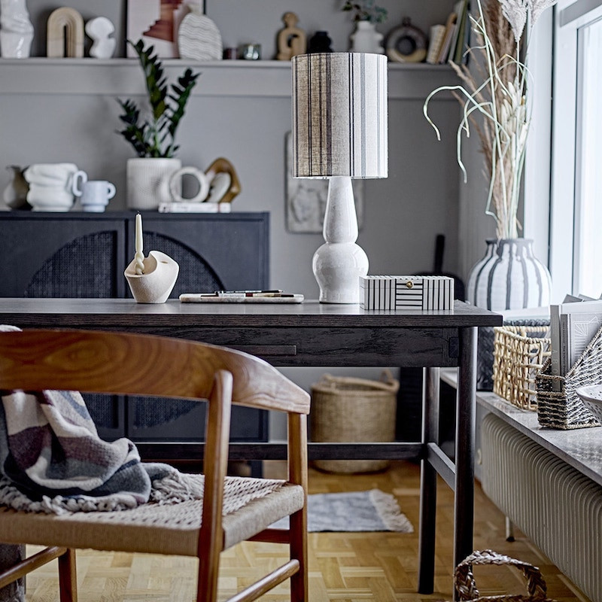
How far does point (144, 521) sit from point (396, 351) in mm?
812

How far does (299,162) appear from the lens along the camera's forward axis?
226 centimetres

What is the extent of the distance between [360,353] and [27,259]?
76.4 inches

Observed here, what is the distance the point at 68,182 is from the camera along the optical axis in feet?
12.1

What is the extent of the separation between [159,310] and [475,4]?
7.57 feet

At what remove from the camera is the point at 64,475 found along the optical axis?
1.46 m

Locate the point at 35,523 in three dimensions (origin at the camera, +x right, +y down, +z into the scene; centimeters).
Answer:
(-40, 34, 138)

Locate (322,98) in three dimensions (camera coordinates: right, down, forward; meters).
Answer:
(0.05, -0.49, 2.22)

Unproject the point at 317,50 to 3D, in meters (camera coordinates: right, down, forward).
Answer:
(0.07, -1.08, 3.91)

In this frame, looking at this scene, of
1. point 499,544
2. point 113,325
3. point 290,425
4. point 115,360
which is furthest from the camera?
point 499,544

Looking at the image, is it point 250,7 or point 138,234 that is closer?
point 138,234

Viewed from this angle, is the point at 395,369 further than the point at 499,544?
Yes

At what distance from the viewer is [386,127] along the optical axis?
89.1 inches

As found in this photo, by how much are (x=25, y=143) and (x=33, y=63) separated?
348 mm

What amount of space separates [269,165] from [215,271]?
735 millimetres

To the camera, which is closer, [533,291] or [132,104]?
[533,291]

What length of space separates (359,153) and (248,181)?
6.16ft

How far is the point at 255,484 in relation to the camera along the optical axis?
161cm

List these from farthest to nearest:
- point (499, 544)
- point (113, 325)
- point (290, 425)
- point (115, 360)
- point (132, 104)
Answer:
point (132, 104) > point (499, 544) > point (113, 325) > point (290, 425) > point (115, 360)

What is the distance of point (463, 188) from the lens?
4027 mm

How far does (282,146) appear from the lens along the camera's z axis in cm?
405

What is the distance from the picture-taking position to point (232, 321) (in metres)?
1.97

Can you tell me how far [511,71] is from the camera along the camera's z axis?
297 cm
